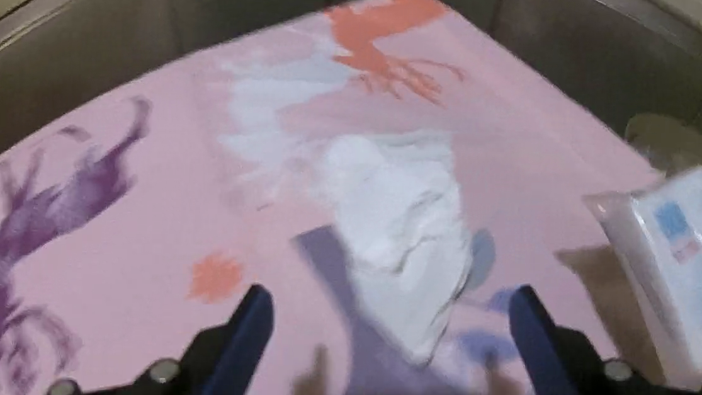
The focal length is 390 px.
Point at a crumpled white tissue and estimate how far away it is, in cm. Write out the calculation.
Pixel: (403, 235)
Edges: (347, 259), (469, 231)
Apparent span = sqrt((469 - 347)^2 + (259 - 231)^2) = 125 px
Real span: about 6.8 cm
Distance from the camera = focal length * real span / apparent span = 390 * 6.8 / 125 = 21.2 cm
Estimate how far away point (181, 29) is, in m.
0.522
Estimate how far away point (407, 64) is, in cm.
32.7
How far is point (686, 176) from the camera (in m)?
0.150
